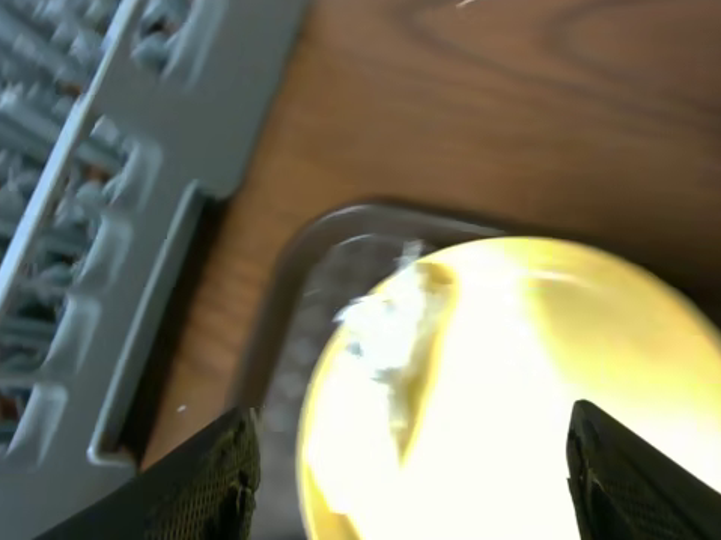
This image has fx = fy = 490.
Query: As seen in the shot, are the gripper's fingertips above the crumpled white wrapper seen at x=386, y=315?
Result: no
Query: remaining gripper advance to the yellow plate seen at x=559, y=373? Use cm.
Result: 10.7
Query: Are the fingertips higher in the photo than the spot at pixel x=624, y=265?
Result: no
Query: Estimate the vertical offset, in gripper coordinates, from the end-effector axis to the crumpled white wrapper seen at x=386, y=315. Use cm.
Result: 3.8 down
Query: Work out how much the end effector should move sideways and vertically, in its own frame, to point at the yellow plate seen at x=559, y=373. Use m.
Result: 0.069 to the right / 0.062 down
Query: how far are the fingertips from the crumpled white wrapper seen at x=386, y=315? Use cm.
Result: 12.3
